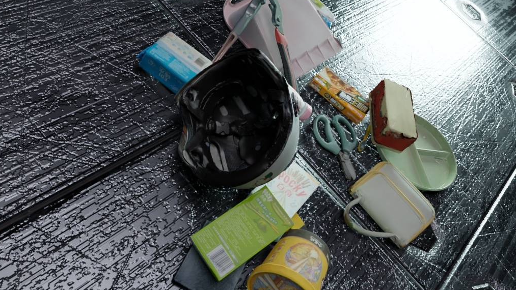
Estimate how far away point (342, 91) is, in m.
1.124
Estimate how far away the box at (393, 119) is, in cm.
109.0
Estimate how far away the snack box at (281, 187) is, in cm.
88.2
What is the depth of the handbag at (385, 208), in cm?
96.3
